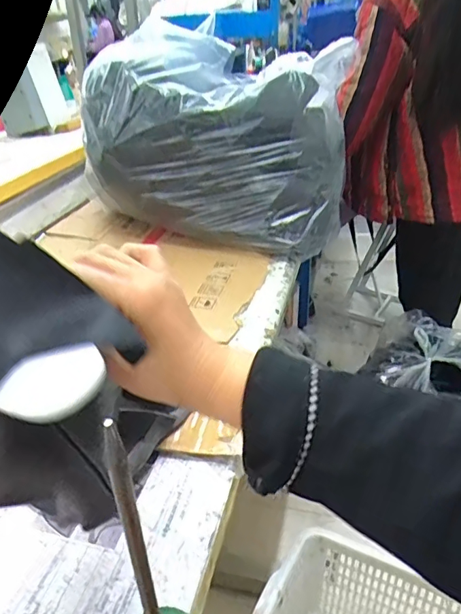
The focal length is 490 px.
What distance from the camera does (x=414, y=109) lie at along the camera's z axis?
43.56 inches

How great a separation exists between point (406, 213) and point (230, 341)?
0.814 m

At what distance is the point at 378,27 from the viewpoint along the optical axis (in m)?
1.048

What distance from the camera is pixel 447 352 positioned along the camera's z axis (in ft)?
4.201

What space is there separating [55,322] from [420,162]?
114.3cm

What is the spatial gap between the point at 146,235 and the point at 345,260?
5.457ft

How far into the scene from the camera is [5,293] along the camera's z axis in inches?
10.66

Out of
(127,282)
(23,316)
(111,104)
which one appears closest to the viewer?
(23,316)

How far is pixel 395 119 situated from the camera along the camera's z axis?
114.1 cm

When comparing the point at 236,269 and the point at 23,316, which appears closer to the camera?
the point at 23,316

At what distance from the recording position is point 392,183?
4.127ft

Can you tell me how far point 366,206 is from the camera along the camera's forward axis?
136.9 centimetres

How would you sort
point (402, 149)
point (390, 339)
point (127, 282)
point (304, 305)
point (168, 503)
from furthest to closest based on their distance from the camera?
point (304, 305)
point (390, 339)
point (402, 149)
point (168, 503)
point (127, 282)

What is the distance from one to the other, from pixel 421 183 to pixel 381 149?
0.430ft

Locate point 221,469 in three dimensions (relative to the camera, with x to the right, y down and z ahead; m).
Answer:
(-0.009, 0.164, 0.490)

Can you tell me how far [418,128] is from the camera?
3.711ft

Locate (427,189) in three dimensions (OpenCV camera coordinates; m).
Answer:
(0.493, -0.295, 1.217)

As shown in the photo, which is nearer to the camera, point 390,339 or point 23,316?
point 23,316

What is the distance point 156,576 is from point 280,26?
1912mm

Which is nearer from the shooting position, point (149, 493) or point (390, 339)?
point (149, 493)

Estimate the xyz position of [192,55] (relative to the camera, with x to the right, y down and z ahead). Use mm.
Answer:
(-82, -540, 1043)

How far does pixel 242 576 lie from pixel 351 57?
118.5 cm

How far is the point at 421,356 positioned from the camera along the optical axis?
4.218 feet
